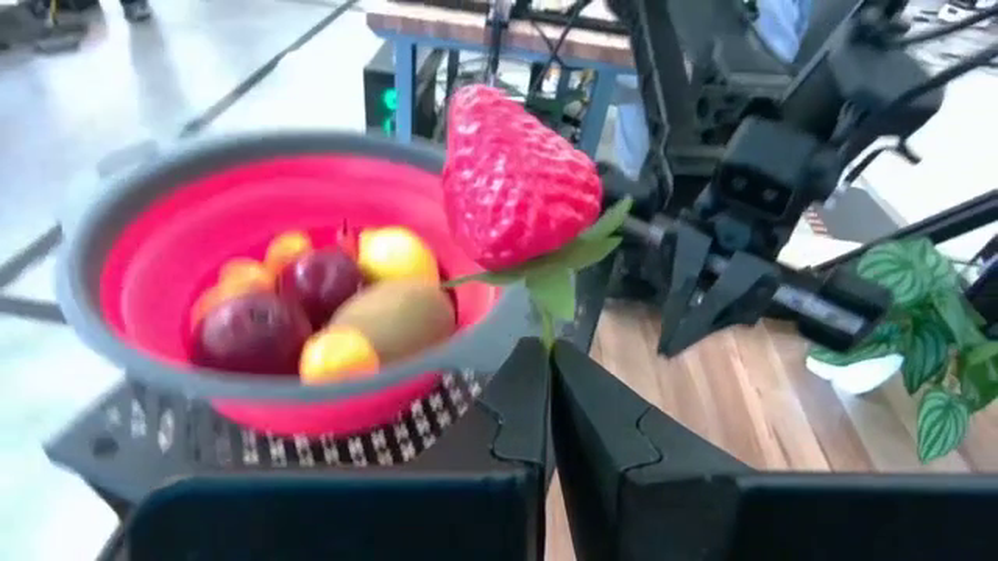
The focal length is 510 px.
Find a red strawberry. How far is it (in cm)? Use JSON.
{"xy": [521, 181], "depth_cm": 9.5}
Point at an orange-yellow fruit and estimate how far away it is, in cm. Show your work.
Pixel: (396, 257)
Endpoints: (359, 253), (432, 255)
Apparent size = √((432 - 359)² + (255 - 253)²) = 73 px
Actual size ≈ 4.1 cm
Distance = focal length · actual size / apparent size = 510 · 4.1 / 73 = 28.6 cm
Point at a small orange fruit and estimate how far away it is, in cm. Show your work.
Pixel: (337, 352)
Endpoints: (301, 354), (376, 354)
Apparent size = 376 - 301 = 75 px
Actual size ≈ 2.8 cm
Distance = focal length · actual size / apparent size = 510 · 2.8 / 75 = 19.0 cm
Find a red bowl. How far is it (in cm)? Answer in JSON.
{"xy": [195, 212], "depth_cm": 25.9}
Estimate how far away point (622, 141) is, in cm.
199.2
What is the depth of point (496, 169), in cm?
9.7
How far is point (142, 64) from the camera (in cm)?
277.2
